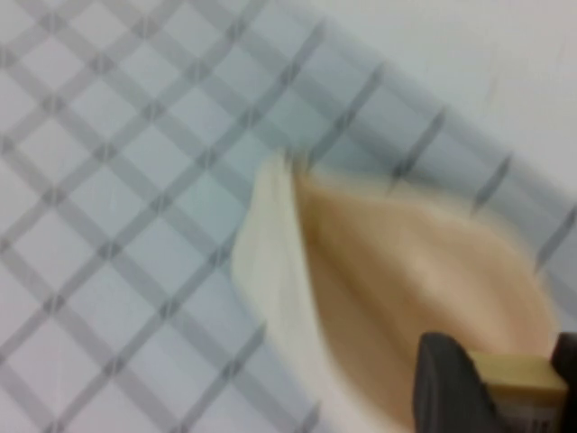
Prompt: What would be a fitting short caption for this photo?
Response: Gripper above an open cream container

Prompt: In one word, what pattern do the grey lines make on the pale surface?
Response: Grid

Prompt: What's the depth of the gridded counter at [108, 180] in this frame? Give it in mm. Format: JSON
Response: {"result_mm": 364}

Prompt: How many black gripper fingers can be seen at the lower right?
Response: Two

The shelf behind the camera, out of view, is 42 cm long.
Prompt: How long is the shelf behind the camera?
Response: The shelf behind the camera is 42 cm long.

